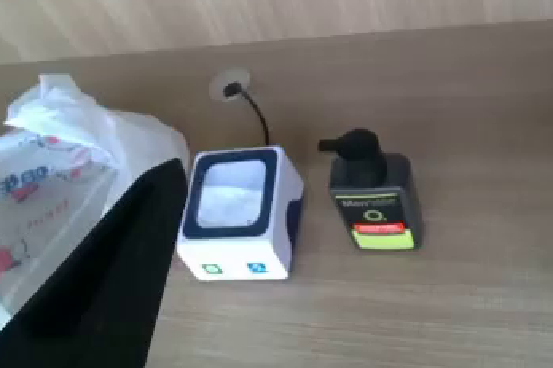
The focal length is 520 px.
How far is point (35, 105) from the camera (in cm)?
51.6
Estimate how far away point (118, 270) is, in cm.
8.7
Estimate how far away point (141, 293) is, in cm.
9.5
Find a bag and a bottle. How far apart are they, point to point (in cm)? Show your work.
Bag: at (42, 177), depth ≈ 59.8 cm
Bottle: at (372, 176), depth ≈ 39.6 cm
Offset across the image ≈ 36.9 cm
Depth offset = 59.8 - 39.6 = 20.2 cm
Straight-line distance = √(offset across the image² + depth offset²) = √(36.9² + 20.2²) = 42.1 cm
